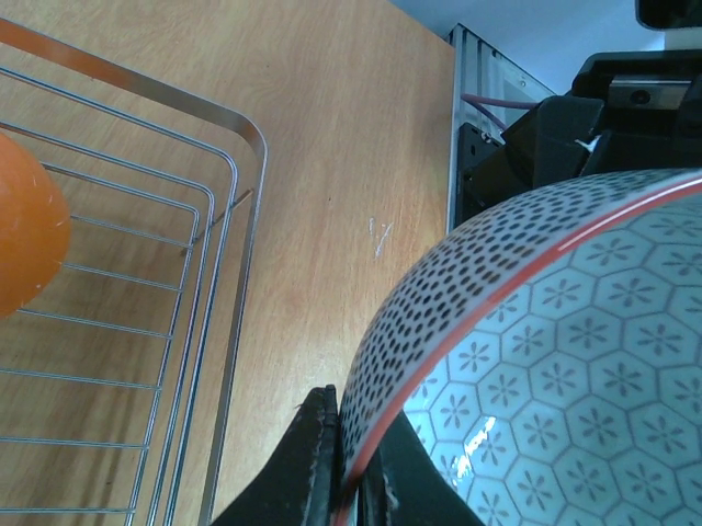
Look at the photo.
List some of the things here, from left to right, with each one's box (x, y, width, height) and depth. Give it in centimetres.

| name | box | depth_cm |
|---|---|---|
| orange fruit | [0, 133, 70, 185] | 20.9 |
| metal wire basket | [0, 19, 267, 507] | 25.1 |

